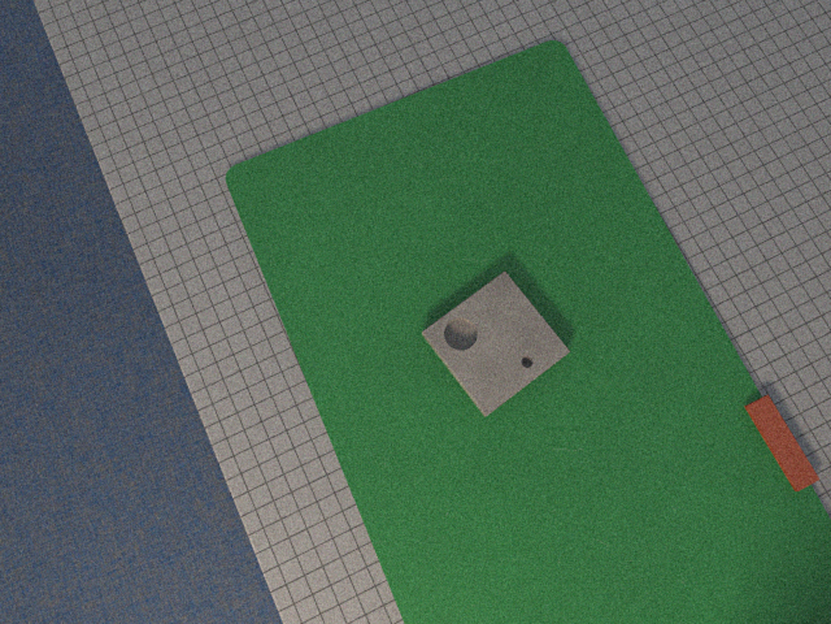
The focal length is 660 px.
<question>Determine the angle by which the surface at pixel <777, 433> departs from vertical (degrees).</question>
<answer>90 degrees</answer>
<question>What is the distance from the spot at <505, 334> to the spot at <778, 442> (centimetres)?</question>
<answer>24 centimetres</answer>
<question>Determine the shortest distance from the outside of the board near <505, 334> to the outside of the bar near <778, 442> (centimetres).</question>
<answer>15 centimetres</answer>
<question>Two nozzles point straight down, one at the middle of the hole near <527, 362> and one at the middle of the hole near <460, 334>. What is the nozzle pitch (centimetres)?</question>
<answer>6 centimetres</answer>
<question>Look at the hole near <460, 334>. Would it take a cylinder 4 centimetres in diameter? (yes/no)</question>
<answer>No</answer>
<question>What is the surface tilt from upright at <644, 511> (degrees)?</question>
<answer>90 degrees</answer>
